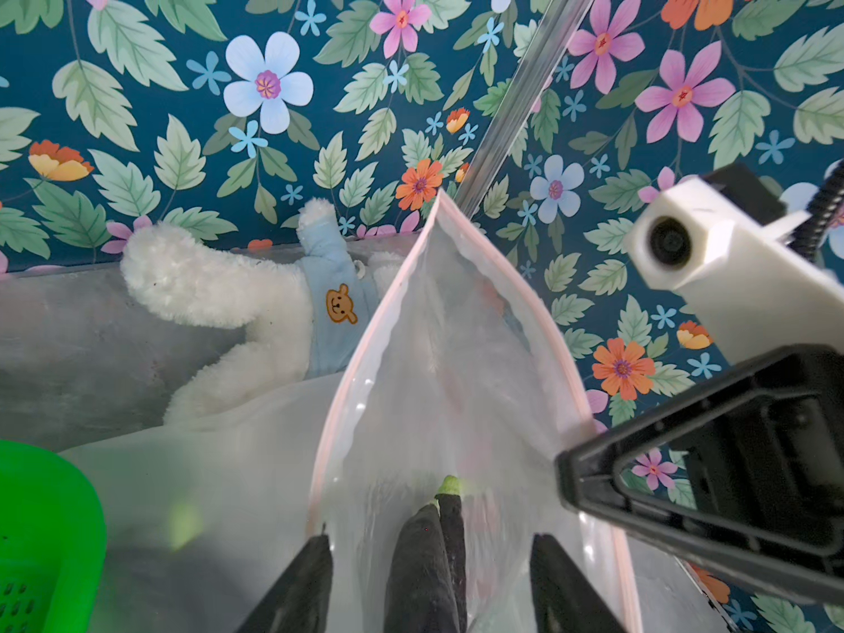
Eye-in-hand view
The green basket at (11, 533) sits 30.8 cm from the gripper's fingertips.
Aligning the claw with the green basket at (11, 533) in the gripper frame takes 26.7 cm left and 12.0 cm down.
